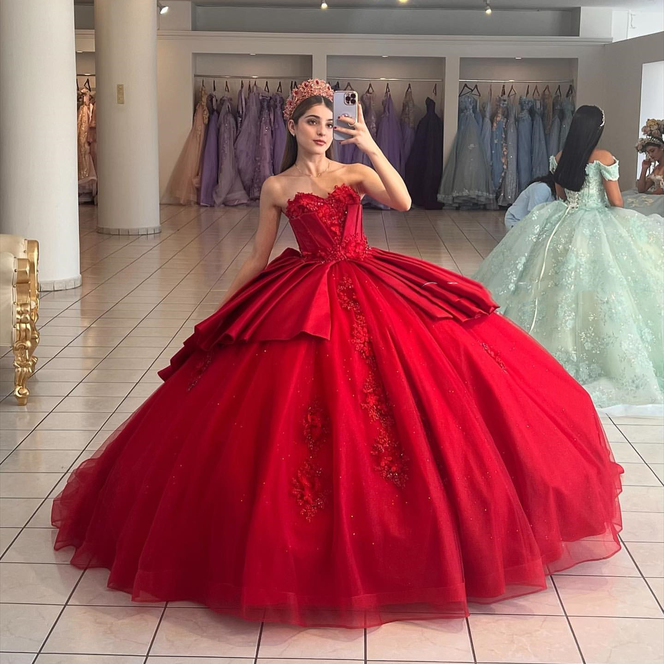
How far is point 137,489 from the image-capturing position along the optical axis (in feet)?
8.85

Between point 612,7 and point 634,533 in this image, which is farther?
point 612,7

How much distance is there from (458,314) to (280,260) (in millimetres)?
606

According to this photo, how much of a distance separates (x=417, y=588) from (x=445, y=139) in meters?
11.1

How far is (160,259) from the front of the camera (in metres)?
8.61

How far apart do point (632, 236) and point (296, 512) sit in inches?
125

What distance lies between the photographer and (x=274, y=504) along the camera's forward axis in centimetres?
241

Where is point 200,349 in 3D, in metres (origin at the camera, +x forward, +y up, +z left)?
(2.87, -0.05, 0.39)

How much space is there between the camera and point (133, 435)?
9.51 feet

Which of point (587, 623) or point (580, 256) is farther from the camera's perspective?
point (580, 256)

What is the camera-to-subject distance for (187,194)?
13117 mm

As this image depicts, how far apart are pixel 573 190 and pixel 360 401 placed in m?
3.07

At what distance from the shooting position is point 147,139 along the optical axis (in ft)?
32.3

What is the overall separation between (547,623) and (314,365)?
0.92 m

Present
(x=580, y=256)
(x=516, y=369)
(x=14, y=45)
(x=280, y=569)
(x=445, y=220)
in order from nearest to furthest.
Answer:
1. (x=280, y=569)
2. (x=516, y=369)
3. (x=580, y=256)
4. (x=14, y=45)
5. (x=445, y=220)

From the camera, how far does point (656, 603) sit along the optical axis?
2.67 m

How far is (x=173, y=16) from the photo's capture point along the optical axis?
42.5 feet

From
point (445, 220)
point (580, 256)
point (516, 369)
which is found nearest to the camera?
point (516, 369)

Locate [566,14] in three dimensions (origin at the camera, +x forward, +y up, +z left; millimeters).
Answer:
(13281, 4373, -3224)

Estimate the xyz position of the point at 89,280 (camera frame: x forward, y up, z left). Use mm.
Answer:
(7570, 407, 1903)

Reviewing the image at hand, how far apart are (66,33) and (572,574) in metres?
5.52

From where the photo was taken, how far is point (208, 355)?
2.83m

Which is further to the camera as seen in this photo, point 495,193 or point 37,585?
point 495,193
